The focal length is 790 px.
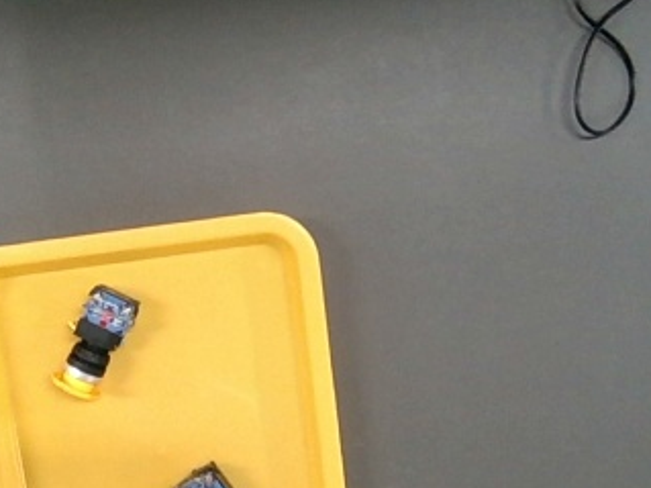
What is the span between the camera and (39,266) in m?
0.551

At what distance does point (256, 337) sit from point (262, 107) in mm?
167

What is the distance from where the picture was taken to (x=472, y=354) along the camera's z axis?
23.71 inches

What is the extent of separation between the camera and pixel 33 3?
55.4 cm

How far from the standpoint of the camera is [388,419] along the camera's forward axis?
0.598 m

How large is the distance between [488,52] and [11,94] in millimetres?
342

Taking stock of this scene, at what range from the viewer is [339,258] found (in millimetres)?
587

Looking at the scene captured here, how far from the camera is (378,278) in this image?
1.940ft

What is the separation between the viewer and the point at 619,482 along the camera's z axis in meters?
0.620

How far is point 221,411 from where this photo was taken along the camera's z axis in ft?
1.908

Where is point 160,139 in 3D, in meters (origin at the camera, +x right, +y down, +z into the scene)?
(-0.120, -0.075, 0.568)

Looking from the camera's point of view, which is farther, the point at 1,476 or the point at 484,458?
the point at 484,458

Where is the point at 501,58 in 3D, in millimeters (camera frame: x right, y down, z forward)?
(121, -129, 593)

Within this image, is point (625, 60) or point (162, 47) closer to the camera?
point (162, 47)

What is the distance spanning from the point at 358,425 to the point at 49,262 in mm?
258

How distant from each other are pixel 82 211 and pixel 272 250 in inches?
5.58

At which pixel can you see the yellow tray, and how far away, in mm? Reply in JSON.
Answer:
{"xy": [307, 437], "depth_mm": 589}
